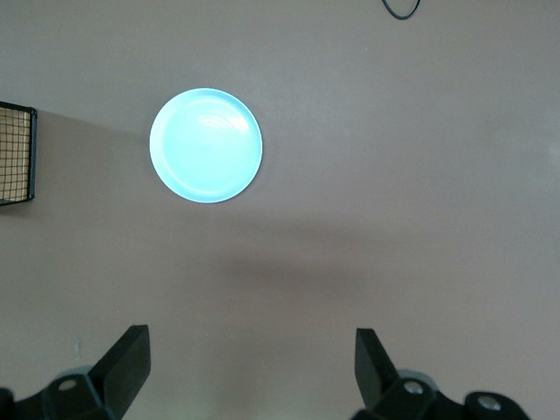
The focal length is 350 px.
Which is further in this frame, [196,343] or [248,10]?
[196,343]

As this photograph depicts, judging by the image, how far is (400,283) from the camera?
625mm

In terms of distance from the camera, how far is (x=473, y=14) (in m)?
0.551

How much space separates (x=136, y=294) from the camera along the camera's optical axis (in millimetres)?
637

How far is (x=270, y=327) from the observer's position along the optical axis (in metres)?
0.642

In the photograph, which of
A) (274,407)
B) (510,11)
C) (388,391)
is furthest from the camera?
(274,407)

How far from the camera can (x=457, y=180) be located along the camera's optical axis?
1.947 feet

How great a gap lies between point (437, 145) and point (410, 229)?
0.148 m

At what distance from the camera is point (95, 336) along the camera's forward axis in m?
0.651

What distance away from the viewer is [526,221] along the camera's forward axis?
0.603 metres

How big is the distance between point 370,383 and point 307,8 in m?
0.576

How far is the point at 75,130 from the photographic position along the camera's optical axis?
0.591 meters

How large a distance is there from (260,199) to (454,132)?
13.45 inches

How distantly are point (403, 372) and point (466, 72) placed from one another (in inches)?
21.19

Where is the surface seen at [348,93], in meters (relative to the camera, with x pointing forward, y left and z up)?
(0.574, -0.111, 0.191)

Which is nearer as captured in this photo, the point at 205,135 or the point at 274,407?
the point at 205,135

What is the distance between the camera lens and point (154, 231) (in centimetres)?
61.8

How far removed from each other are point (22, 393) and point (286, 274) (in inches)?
22.21

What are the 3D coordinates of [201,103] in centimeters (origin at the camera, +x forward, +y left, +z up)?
(57.5, 13.0, 17.4)

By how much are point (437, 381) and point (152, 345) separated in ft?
1.770

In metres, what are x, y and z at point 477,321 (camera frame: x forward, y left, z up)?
(0.634, -0.359, -0.203)

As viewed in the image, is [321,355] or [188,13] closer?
[188,13]

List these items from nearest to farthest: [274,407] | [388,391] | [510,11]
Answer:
[388,391] < [510,11] < [274,407]
